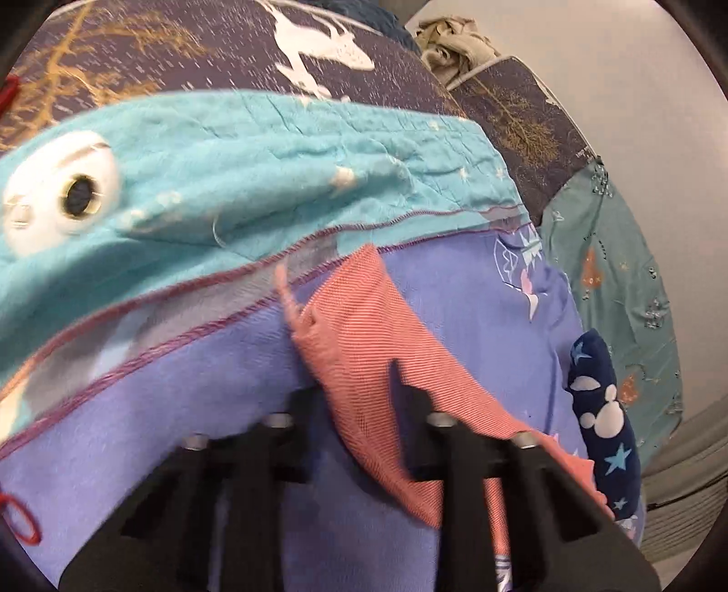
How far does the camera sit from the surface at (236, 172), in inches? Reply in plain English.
Measured from the camera, the surface at (236, 172) is 4.0 inches away.
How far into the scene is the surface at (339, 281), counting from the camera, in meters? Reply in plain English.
The z-distance from the camera to the surface at (339, 281) is 0.140 meters.
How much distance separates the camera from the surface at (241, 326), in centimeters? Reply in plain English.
The z-distance from the camera to the surface at (241, 326) is 10.1 centimeters.
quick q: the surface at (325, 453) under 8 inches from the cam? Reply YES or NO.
YES
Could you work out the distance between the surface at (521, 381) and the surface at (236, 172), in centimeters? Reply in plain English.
The actual distance between the surface at (521, 381) and the surface at (236, 172) is close to 29.8 centimeters.
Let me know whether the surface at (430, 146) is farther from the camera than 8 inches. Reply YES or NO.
YES
